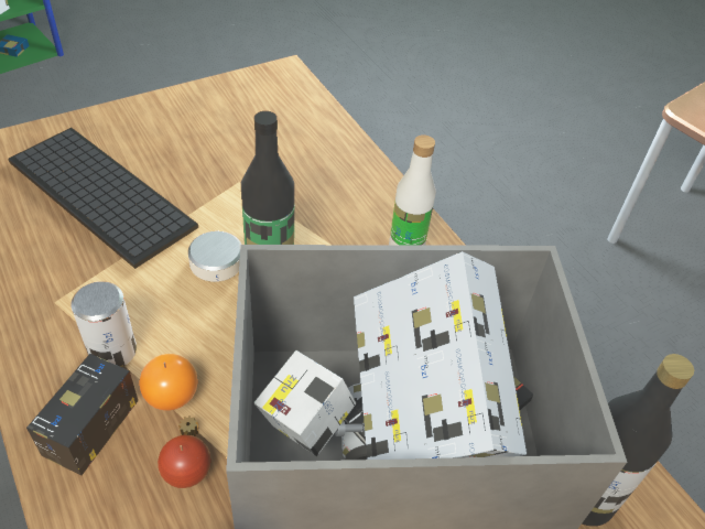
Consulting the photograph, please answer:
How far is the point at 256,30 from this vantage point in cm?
277.2

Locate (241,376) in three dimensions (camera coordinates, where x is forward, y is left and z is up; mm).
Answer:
(789, 120, -122)

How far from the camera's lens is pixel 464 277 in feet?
2.57

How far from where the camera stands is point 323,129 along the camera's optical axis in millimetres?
1416

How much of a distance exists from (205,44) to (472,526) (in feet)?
7.43

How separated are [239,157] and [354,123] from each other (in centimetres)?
24.4

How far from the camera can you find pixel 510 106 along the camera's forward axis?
8.352 feet

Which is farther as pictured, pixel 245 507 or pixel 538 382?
pixel 538 382

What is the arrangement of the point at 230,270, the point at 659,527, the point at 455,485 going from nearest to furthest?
the point at 455,485 < the point at 659,527 < the point at 230,270

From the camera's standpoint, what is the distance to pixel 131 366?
40.44 inches

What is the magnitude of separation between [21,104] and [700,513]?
2.27 m

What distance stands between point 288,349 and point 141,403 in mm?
215

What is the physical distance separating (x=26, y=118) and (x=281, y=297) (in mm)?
1742

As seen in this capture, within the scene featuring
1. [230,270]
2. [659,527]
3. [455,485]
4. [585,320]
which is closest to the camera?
[455,485]

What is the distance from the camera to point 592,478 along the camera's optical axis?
75.7 centimetres

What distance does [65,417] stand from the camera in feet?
2.91

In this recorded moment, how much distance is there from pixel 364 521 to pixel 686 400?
1.25 metres

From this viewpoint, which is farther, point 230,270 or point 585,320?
point 585,320

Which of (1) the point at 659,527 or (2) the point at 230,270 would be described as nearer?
(1) the point at 659,527

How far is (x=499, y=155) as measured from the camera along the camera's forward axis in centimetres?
235.7

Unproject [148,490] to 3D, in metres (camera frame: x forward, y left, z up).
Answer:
(0.908, 0.256, -0.283)

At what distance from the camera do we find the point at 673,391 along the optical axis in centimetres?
72.4

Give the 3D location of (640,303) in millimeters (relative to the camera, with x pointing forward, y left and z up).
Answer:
(1971, -782, -106)
